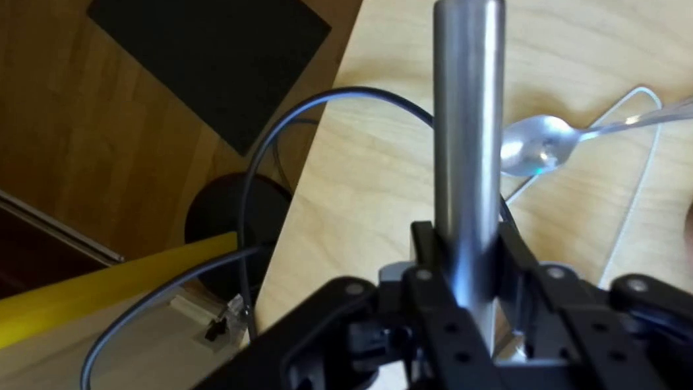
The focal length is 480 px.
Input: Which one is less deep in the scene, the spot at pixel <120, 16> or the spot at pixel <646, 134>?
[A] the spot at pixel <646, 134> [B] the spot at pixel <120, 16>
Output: [A] the spot at pixel <646, 134>
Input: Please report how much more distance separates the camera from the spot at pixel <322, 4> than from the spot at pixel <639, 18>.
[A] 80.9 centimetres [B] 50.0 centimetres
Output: [A] 80.9 centimetres
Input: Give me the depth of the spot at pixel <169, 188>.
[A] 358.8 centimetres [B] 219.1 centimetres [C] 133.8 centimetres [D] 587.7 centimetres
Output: [C] 133.8 centimetres
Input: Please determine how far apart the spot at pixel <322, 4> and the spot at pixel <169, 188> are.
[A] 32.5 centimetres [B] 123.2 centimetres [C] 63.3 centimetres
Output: [C] 63.3 centimetres
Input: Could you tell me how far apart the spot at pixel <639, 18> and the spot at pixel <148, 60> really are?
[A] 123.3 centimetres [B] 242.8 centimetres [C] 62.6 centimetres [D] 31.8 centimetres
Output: [A] 123.3 centimetres
